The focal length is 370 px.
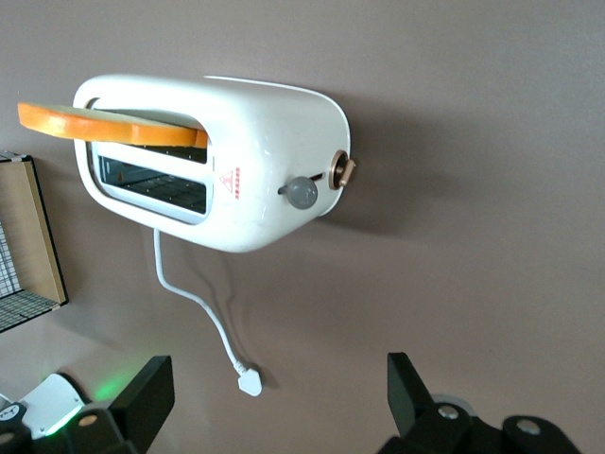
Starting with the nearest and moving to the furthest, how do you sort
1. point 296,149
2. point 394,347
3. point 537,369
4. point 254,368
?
point 296,149 < point 537,369 < point 394,347 < point 254,368

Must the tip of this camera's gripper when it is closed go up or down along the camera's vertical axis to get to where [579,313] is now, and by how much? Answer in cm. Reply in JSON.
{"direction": "down", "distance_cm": 2.7}

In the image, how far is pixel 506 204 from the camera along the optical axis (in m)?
0.339

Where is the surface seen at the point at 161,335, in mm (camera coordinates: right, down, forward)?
(-258, 191, 642)

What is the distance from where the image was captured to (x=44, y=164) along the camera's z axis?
0.660m

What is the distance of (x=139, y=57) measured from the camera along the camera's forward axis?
0.487 meters

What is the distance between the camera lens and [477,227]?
0.356m

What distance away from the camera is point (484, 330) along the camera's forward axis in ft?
1.249

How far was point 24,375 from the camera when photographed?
0.977m

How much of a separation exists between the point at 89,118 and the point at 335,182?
211 millimetres

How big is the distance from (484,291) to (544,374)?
101 millimetres

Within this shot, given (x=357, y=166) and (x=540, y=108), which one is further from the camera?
(x=357, y=166)

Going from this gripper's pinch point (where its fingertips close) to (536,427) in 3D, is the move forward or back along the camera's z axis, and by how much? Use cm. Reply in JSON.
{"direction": "back", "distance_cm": 6.8}

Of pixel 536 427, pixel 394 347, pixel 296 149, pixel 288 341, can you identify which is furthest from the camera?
pixel 288 341

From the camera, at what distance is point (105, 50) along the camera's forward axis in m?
0.511

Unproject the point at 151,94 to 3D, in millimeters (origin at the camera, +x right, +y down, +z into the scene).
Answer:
(-121, -104, 282)

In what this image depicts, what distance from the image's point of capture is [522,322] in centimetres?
36.1

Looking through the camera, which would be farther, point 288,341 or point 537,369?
point 288,341

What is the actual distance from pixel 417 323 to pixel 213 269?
0.295 m

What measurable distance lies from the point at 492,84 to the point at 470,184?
0.297ft

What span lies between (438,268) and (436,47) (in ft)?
0.705

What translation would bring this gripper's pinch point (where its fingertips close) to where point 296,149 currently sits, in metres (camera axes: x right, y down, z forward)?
(0.002, -0.113, 0.126)

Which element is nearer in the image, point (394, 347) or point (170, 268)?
point (394, 347)

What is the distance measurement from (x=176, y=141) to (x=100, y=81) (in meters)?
0.103

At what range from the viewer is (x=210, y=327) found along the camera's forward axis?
1.892ft

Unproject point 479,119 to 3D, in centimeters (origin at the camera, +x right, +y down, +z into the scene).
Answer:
(15.7, -9.8, 32.9)

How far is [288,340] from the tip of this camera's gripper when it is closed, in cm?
36.8
